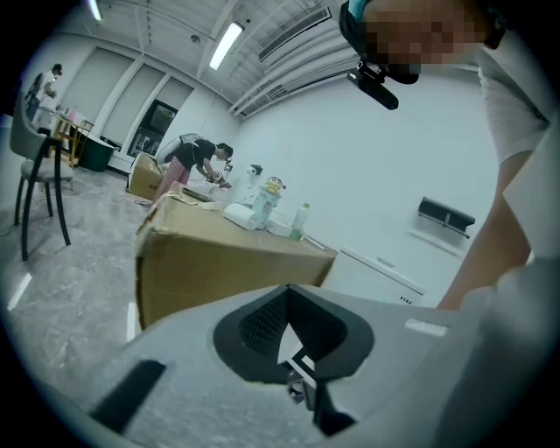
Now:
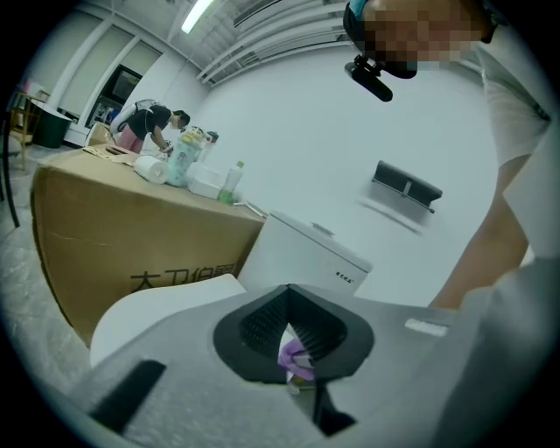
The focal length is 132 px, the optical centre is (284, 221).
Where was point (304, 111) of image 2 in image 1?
[346, 146]
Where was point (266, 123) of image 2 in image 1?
[311, 158]
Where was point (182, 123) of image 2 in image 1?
[226, 155]
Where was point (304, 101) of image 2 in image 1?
[345, 135]
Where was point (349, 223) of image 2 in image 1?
[400, 252]
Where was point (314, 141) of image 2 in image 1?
[362, 177]
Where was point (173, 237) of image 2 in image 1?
[279, 279]
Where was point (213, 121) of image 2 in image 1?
[253, 152]
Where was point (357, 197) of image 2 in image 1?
[405, 229]
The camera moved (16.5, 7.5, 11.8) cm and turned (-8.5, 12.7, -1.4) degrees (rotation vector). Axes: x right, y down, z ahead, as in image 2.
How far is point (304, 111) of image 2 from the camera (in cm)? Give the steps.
Same point in image 1: (346, 146)
Lens distortion: too large to triangulate
Depth ≈ 78.4 cm
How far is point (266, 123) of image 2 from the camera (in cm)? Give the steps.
Same point in image 1: (311, 158)
Lens distortion: too large to triangulate
Depth ≈ 94.3 cm
